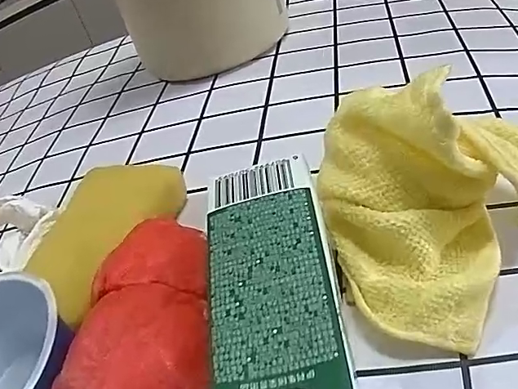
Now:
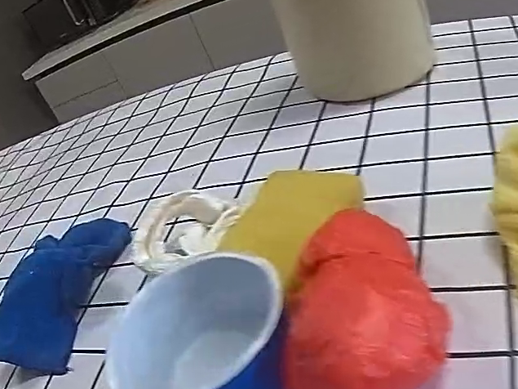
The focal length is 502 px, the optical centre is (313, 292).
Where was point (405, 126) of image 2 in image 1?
[244, 103]
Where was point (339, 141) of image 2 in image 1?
[172, 126]
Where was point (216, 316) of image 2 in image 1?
[23, 344]
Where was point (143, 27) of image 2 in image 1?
[25, 12]
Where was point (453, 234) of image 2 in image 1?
hidden
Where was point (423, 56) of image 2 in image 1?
[273, 26]
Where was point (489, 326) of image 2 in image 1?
hidden
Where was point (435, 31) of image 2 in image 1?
out of view
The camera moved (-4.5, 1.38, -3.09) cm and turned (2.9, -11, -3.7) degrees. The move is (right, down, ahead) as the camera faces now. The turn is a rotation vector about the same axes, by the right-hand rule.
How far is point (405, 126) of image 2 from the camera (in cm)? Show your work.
Match in image 1: (244, 103)
Lens distortion: too large to triangulate
Depth ≈ 35.0 cm
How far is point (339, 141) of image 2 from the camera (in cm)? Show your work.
Match in image 1: (172, 126)
Lens distortion: too large to triangulate
Depth ≈ 36.3 cm
